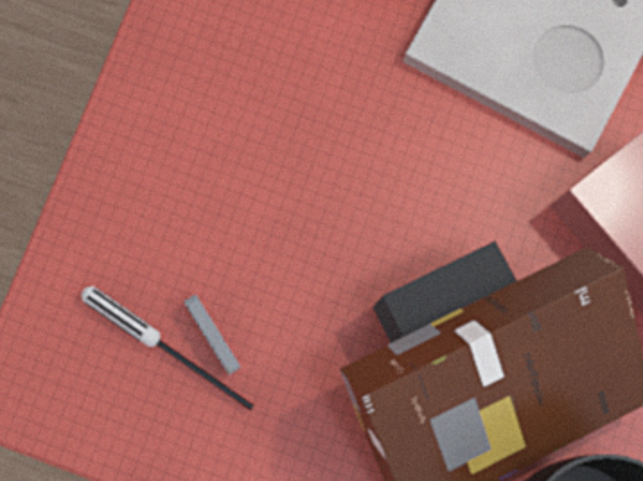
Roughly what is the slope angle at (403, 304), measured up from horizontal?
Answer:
0°
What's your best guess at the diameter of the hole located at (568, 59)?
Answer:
0.05 m
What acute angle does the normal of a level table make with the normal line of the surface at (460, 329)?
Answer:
56°
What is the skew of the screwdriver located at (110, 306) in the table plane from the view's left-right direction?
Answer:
34°
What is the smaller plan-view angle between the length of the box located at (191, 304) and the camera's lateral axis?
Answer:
57°
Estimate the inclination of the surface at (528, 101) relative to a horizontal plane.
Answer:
0°
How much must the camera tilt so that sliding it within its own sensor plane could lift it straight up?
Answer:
77°
